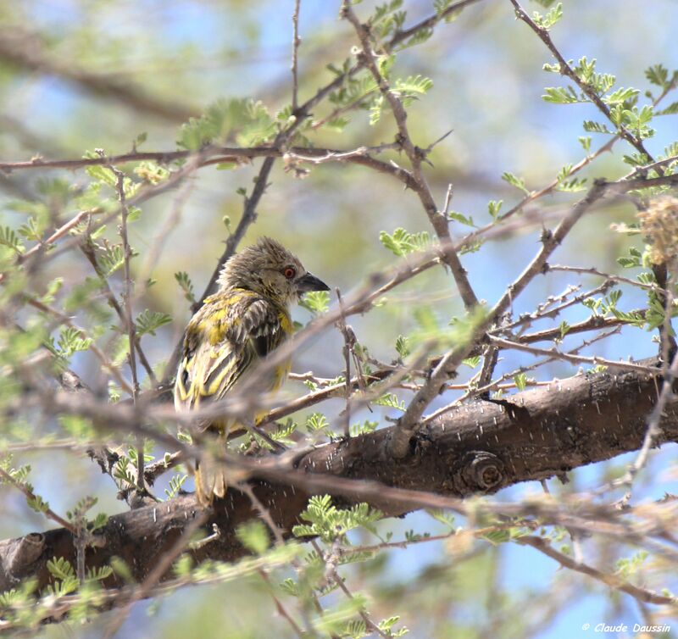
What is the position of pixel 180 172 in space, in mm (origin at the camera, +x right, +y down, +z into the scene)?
(-446, -415, 5316)

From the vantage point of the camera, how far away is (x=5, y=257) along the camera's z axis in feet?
23.9

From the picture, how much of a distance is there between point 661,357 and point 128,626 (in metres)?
9.95

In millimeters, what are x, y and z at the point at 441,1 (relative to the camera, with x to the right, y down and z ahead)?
(416, -1295, 7664)

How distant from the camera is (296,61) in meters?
7.71

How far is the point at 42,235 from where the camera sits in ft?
23.6

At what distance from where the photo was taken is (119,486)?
9.05 meters

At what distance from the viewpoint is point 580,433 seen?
7.63 m

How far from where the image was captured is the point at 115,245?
888 cm

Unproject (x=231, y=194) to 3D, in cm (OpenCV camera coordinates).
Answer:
(-111, -129, 1947)

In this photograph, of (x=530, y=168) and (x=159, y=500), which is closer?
(x=159, y=500)

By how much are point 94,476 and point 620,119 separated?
1104cm

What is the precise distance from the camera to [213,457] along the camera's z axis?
13.1 feet

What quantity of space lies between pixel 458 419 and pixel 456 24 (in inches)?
499

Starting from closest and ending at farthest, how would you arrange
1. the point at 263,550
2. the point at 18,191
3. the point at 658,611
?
the point at 263,550 → the point at 658,611 → the point at 18,191

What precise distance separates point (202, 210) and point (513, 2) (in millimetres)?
13841

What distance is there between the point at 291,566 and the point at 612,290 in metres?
2.46

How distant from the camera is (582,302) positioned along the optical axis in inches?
309

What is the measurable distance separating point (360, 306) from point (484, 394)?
2.38 m

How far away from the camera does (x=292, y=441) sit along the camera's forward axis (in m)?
9.94

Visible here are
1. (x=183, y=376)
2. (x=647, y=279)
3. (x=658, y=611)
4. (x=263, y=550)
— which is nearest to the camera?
(x=263, y=550)

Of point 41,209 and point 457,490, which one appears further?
point 457,490

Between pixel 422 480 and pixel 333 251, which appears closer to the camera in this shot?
pixel 422 480
